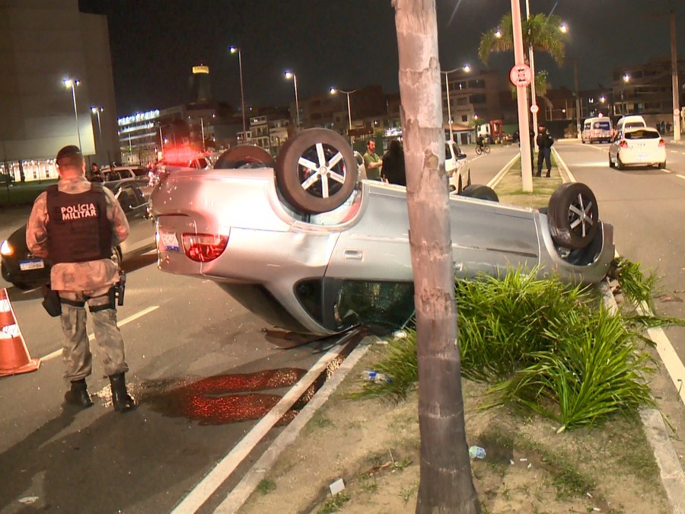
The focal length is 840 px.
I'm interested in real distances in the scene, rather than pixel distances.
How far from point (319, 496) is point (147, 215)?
739 inches

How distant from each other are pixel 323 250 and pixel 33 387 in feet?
9.20

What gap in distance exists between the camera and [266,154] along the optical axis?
26.1 feet

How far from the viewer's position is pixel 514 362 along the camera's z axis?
6.06 meters

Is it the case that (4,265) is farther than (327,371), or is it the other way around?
(4,265)

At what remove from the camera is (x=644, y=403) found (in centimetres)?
530

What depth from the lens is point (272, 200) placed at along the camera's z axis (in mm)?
6483

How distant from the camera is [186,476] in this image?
5.14m

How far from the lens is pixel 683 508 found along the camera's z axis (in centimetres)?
399

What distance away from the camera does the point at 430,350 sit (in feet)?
12.6

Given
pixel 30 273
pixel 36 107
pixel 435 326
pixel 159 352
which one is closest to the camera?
pixel 435 326

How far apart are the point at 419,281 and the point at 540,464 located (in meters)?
1.53

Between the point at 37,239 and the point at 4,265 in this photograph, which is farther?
the point at 4,265

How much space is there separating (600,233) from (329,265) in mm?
3318

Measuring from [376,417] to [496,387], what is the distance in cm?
83

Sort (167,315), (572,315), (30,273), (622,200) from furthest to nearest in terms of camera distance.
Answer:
(622,200) → (30,273) → (167,315) → (572,315)

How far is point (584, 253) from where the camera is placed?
8516 millimetres

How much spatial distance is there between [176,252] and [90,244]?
0.65 m

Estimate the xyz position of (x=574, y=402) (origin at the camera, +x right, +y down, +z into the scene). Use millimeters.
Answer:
(1438, 903, 5156)

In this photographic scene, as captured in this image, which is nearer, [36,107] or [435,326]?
[435,326]

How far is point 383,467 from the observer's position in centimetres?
479

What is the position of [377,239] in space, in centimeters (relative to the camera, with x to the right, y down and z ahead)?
(29, -15, 695)

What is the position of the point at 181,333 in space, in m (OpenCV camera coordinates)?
(-1.71, 0.81, 9.04)
